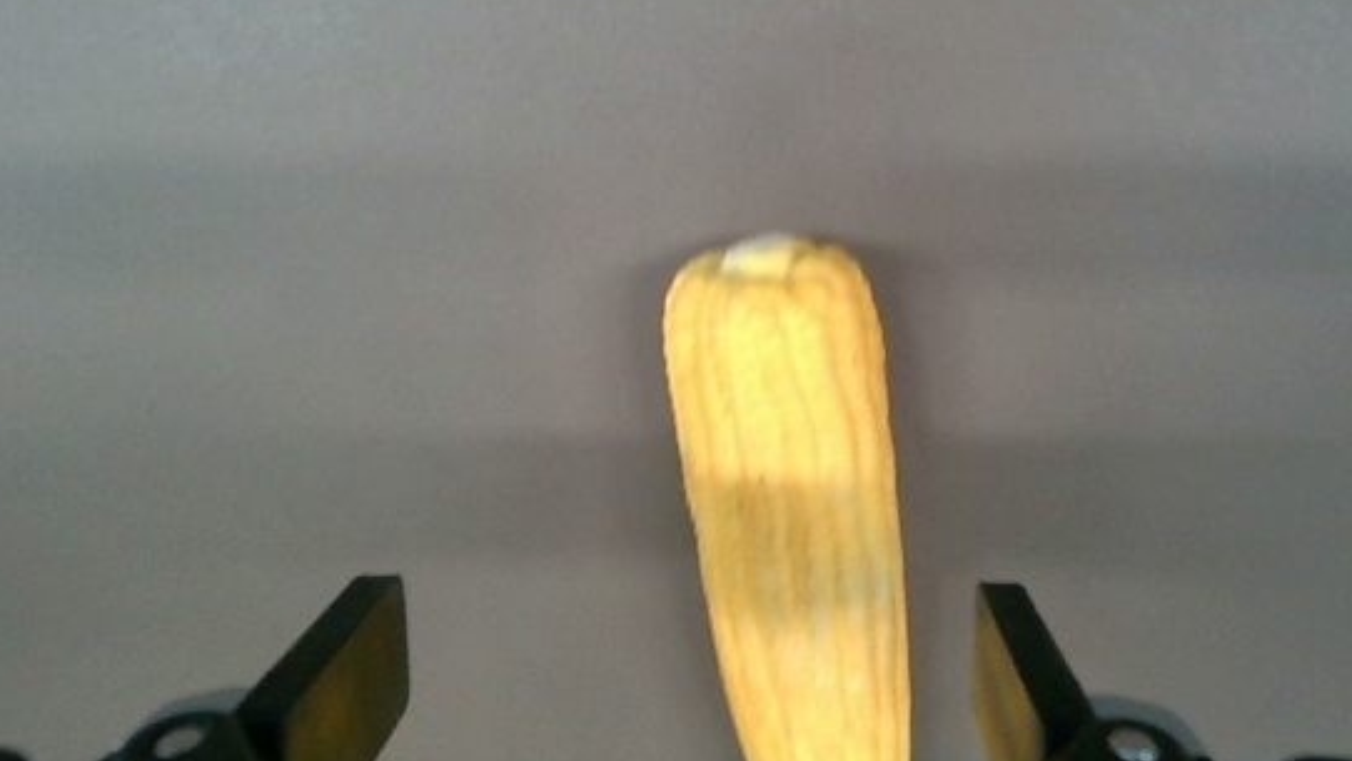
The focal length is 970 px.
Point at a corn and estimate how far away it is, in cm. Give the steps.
Position in the image: (769, 323)
Opposite edges: (700, 554), (898, 534)
Apparent size = sqrt((898 - 700)^2 + (554 - 534)^2) = 199 px
Actual size: about 4.6 cm
Distance from the camera = focal length * actual size / apparent size = 970 * 4.6 / 199 = 22.4 cm
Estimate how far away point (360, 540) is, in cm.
26.5
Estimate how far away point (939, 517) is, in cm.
25.4
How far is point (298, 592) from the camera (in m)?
0.269
